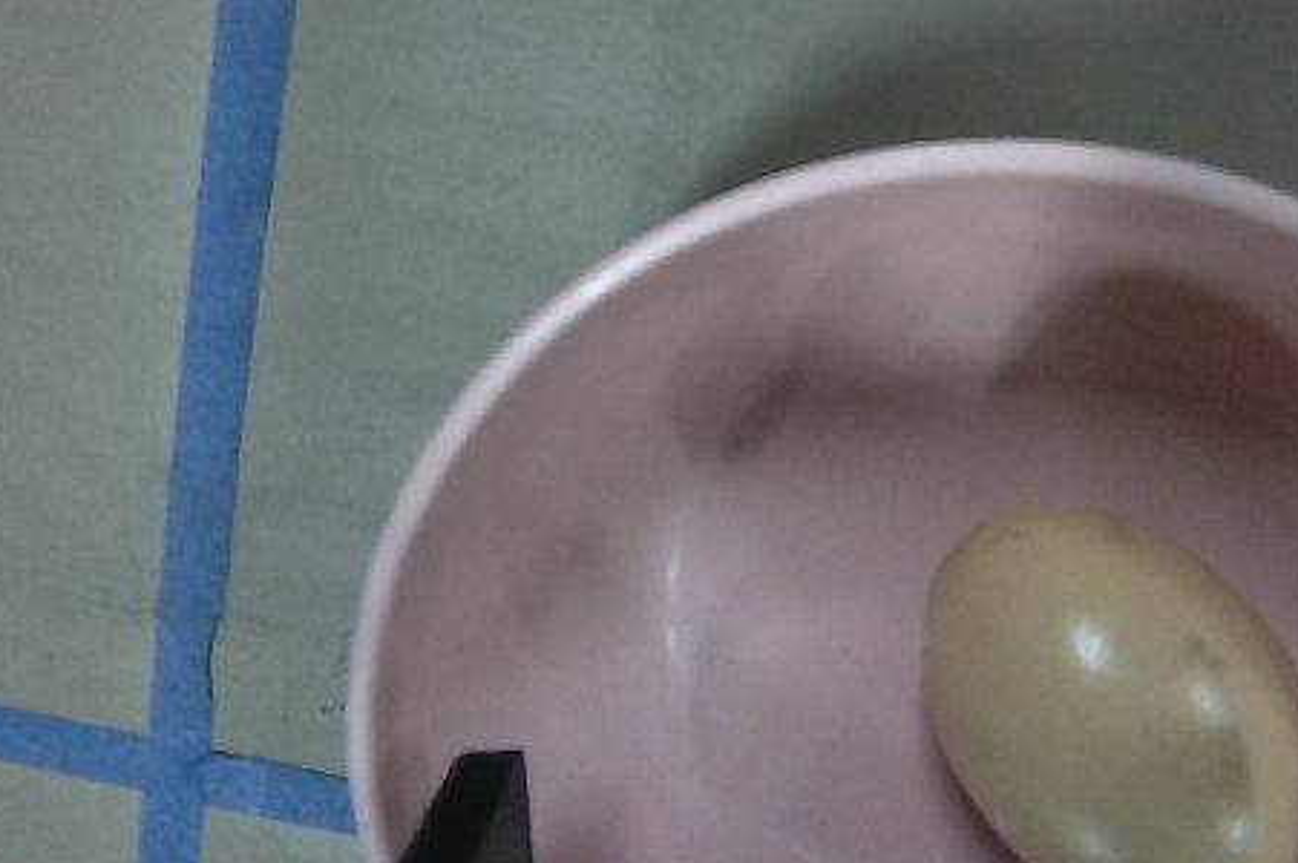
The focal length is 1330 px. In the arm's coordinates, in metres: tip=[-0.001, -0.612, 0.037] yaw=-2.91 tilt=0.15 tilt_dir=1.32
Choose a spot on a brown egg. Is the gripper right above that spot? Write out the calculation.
Brown egg: pixel (1118, 706)
Spot straight below the gripper: (918, 722)
Offset right in the image: about 0.023 m
Offset up in the image: about 0.010 m
Image right, in the arm's axes = (cos(yaw), sin(yaw)) = (cos(-2.91), sin(-2.91)) = (-0.973, -0.230)
Image up, in the arm's axes = (-sin(yaw), cos(yaw)) = (0.230, -0.973)
Move = offset right * image right + offset up * image up = 0.023 * (-0.973, -0.230) + 0.010 * (0.230, -0.973) = (-0.020, -0.015) m
New position = tip + move = (-0.001, -0.612) + (-0.020, -0.015) = (-0.021, -0.627) m
Distance to move = sqrt((-0.020)^2 + (-0.015)^2) = 0.025 m
Lined up (within 0.02 m)? 0.025 >= 0.02, so no
